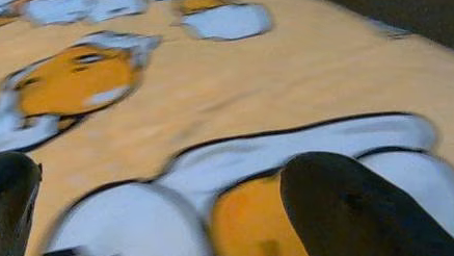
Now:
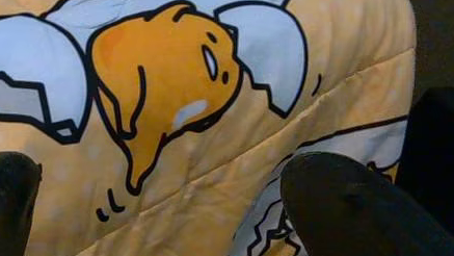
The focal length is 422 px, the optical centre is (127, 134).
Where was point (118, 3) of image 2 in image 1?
[237, 160]
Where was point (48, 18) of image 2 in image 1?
[162, 182]
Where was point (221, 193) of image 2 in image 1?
out of view
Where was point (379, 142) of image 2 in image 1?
out of view
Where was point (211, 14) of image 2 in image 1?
hidden
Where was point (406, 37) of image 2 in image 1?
out of view
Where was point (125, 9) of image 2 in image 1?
[245, 168]
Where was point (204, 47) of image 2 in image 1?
hidden
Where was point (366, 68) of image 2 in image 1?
out of view
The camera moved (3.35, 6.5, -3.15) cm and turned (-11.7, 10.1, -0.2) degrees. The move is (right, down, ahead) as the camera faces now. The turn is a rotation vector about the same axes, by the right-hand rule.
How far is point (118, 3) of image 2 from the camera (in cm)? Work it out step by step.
Match in image 1: (237, 160)
Lens distortion: small
With the camera's turn undone = (237, 160) rotated by (11.7, -10.1, 0.2) degrees = (161, 74)
Disparity in y = 74 - 3 = 71 px
Pixels from centre = 74 - 134 = -60 px
Depth = (focal length * move down - pixels from centre * move ahead) / disparity = (422 * 6.5 - (-60) * (-3.15)) / 71 = (2743 - 189) / 71 = 2554 / 71 = 36.0 cm
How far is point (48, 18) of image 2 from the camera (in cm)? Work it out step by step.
Match in image 1: (162, 182)
Lens distortion: small
With the camera's turn undone = (162, 182) rotated by (11.7, -10.1, 0.2) degrees = (87, 95)
Disparity in y = 95 - 18 = 77 px
Pixels from centre = 95 - 134 = -39 px
Depth = (focal length * move down - pixels from centre * move ahead) / disparity = (422 * 6.5 - (-39) * (-3.15)) / 77 = (2743 - 122.85) / 77 = 2620.15 / 77 = 34.0 cm
